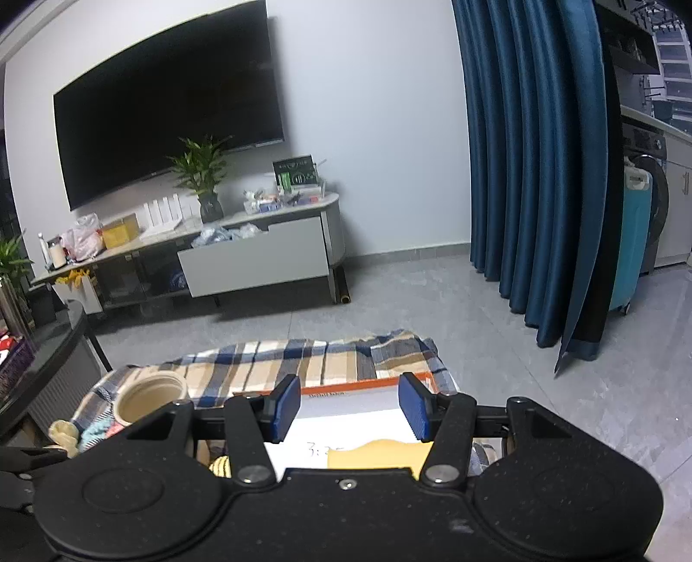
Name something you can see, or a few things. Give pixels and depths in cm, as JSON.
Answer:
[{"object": "TV stand", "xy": [255, 260], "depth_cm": 123.1}, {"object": "sponge", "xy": [376, 454], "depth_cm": 26.7}]

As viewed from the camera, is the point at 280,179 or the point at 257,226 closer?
the point at 257,226

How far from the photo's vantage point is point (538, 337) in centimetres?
98.1

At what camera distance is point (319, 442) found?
1.088 feet

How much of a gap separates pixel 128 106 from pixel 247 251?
1.157 meters

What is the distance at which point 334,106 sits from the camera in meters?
1.380

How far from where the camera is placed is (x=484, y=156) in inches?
50.12

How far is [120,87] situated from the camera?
111.5 cm

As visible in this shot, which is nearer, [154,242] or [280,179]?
[154,242]

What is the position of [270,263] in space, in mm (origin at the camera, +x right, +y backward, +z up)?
(-307, -1243, 151)

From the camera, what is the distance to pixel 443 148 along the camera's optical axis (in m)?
1.492

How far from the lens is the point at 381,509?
4.7 centimetres

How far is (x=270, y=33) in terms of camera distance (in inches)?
45.74

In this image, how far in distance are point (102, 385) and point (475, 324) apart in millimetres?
1192

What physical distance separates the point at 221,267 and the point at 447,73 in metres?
1.457

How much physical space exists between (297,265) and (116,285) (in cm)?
105.5

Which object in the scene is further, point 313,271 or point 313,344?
point 313,271

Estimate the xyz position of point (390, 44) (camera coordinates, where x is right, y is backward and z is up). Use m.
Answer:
(0.214, -1.218, 1.286)
